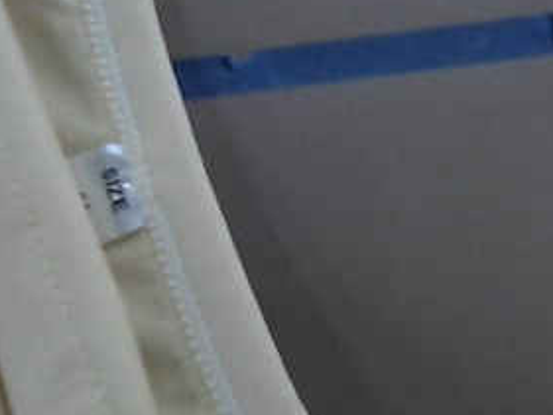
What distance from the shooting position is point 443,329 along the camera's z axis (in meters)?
0.20

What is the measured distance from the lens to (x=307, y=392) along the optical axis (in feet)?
0.63

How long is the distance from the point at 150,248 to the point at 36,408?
0.120 feet

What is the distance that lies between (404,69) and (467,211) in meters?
0.04

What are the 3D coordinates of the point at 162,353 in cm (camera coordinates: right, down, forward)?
(-2.2, 2.8, 17.5)

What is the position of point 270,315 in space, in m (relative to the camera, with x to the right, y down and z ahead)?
(-0.001, 0.023, 0.196)

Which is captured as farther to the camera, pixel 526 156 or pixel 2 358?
pixel 526 156

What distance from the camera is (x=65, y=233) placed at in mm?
168

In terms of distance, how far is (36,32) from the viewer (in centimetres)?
19.2

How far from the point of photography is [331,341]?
19.5 centimetres

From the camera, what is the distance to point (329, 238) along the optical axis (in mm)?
198

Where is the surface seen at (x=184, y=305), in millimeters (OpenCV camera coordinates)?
(-18, 19, 176)

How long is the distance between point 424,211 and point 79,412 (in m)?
0.08

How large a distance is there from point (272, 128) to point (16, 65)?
0.06 meters

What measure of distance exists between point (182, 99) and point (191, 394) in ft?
0.22

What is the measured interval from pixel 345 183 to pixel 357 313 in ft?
0.09

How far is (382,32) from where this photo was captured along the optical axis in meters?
0.21

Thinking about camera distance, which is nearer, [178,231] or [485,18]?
[178,231]

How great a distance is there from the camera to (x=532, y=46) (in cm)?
20.5

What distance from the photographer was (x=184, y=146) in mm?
186
